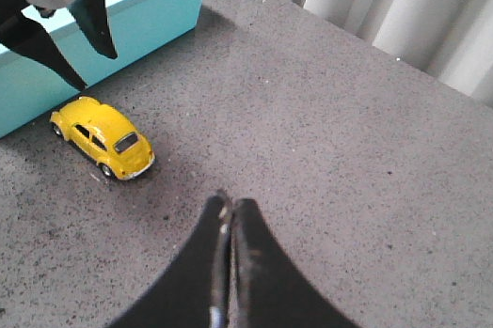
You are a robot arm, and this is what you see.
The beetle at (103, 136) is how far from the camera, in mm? 408 mm.
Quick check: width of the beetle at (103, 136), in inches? 1.9 in.
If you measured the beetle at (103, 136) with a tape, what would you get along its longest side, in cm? 10.1 cm.
